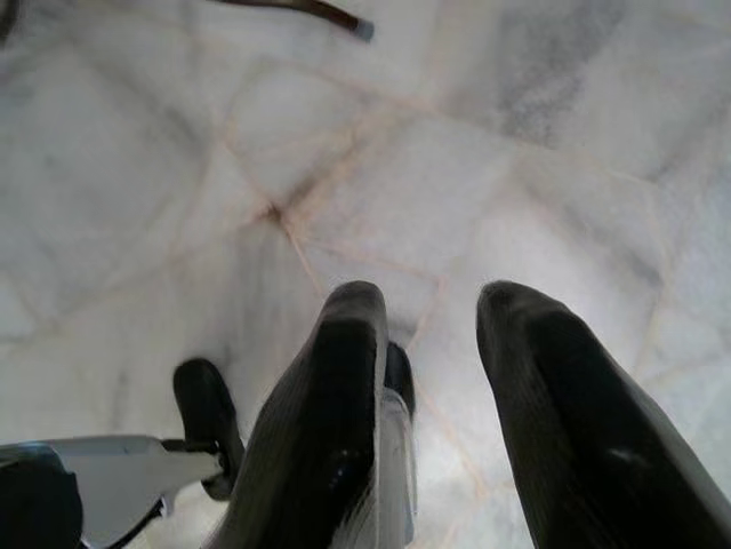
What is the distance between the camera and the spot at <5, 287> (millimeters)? From the viewpoint of this photo, the spot at <5, 287> is 716 mm away.
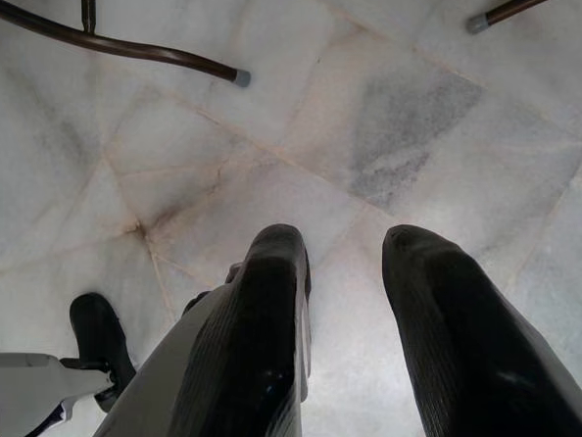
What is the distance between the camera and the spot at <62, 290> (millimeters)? From the viewpoint of this photo, the spot at <62, 290> is 668 mm away.
